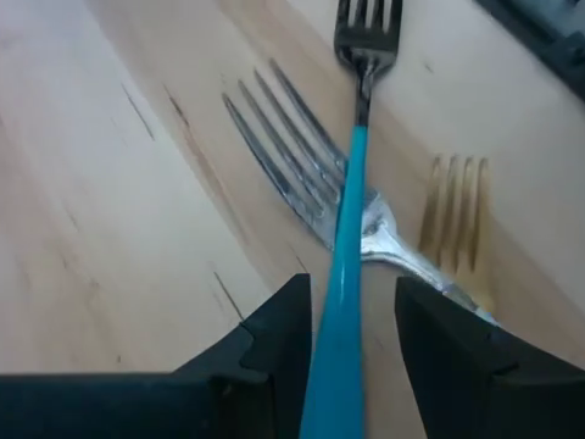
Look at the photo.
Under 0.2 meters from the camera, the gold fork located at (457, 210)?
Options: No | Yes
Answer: Yes
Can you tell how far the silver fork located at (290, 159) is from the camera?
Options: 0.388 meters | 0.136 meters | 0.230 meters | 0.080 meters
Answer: 0.136 meters
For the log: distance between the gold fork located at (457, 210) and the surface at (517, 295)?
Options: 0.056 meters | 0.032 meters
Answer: 0.032 meters
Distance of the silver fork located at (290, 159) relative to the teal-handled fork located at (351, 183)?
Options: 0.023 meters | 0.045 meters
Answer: 0.023 meters
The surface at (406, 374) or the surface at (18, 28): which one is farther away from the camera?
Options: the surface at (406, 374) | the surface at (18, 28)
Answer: the surface at (18, 28)
